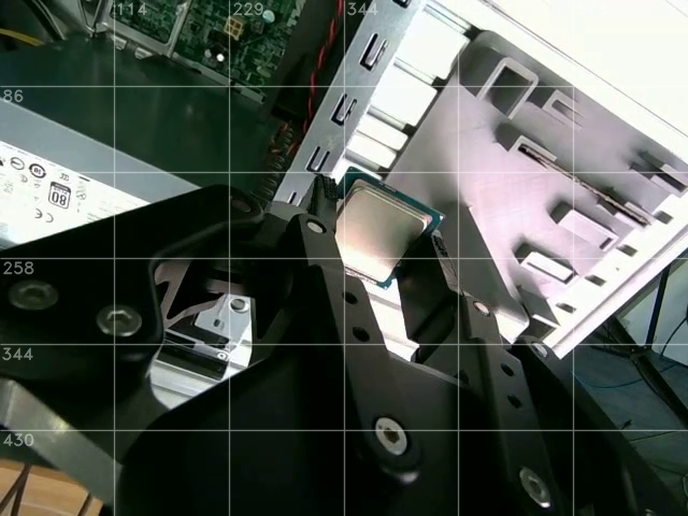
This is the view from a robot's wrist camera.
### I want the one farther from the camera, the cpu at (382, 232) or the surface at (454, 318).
The cpu at (382, 232).

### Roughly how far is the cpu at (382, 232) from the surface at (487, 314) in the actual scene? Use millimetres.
46 millimeters.

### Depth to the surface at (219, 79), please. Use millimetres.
301 millimeters.

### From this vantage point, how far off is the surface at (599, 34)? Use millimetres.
290 millimeters.

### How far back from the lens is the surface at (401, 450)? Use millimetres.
63 millimeters.

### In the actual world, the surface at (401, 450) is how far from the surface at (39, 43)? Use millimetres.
317 millimeters.

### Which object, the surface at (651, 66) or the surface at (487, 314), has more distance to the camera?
The surface at (651, 66).

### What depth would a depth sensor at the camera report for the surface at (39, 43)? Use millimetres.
257 millimeters.

